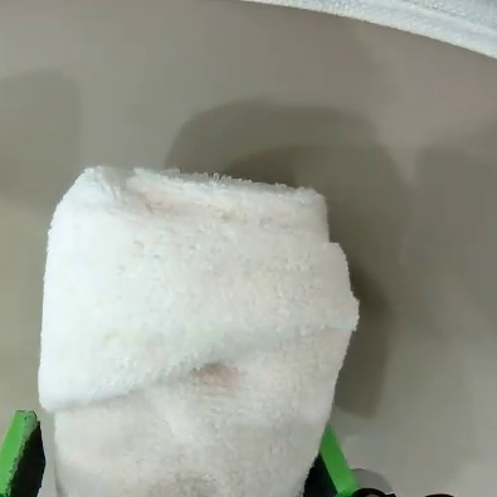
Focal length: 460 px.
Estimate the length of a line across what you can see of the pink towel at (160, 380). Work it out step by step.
Physical size ≈ 6.7 cm
Opposite edges: (38, 373), (334, 391)
Apparent size = √((334 - 38)² + (391 - 373)²) = 297 px
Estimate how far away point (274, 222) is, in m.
0.091
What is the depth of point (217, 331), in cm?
8.6
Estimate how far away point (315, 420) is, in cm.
9.8
